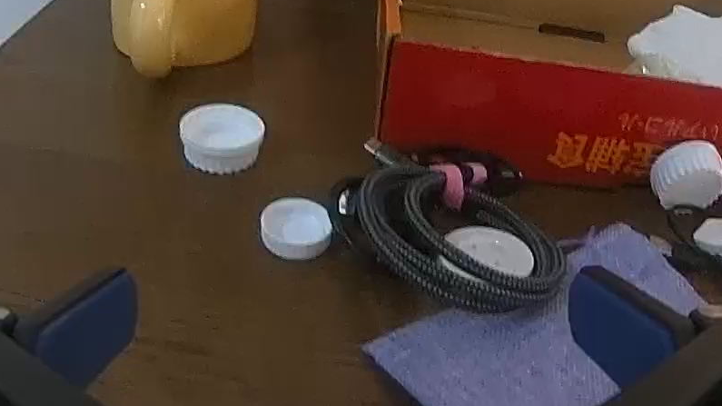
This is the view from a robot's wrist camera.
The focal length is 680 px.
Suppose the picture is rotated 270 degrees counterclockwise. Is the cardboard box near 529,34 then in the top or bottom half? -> bottom
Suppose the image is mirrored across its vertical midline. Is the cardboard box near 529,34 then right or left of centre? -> left
